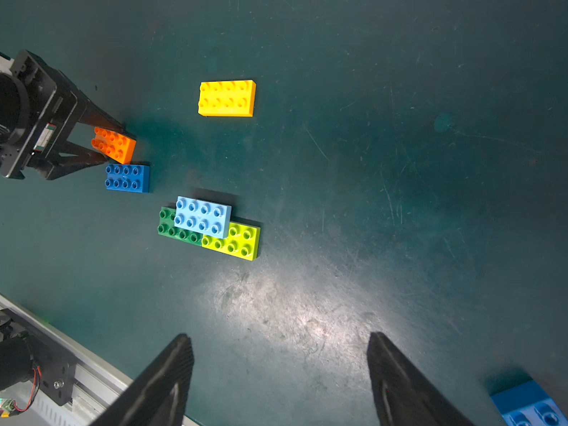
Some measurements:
The dark blue brick at pixel (126, 178) — depth? Report lengths in metres.
Answer:
0.315
What's the approach-axis offset to the glossy studded orange brick at pixel (113, 145) from the fingertips? Report lengths in metres.
Answer:
0.249
image from the wrist: is it up or down to get on the glossy studded orange brick at pixel (113, 145)
Answer:
up
